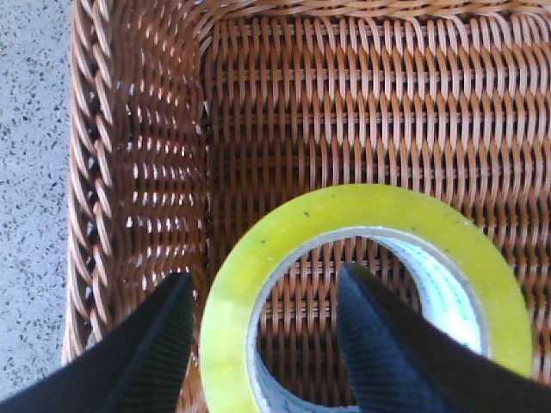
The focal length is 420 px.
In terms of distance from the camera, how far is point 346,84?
20.1 centimetres

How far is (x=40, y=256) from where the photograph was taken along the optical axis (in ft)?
0.694

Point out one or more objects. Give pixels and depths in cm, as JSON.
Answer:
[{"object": "tape", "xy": [367, 258], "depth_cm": 19.6}]

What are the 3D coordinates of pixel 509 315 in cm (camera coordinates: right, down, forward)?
(7.9, 4.3, 14.5)

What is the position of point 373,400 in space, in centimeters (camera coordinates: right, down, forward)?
(2.2, 4.7, 9.6)

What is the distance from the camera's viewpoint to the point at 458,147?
7.79 inches

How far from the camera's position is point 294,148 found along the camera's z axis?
199mm

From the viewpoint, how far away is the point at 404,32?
8.01 inches

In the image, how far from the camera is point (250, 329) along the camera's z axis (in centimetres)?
14.6

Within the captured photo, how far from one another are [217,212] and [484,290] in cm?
11.2

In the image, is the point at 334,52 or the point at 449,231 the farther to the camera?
the point at 334,52

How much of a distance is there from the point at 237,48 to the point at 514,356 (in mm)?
168

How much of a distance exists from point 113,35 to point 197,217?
3.18 inches

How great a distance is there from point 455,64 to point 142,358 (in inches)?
7.37

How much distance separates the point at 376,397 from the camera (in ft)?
0.304

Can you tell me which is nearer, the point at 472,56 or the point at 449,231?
the point at 449,231

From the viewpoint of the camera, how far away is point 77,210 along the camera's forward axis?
0.142 m

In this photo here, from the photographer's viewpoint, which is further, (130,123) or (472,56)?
(472,56)
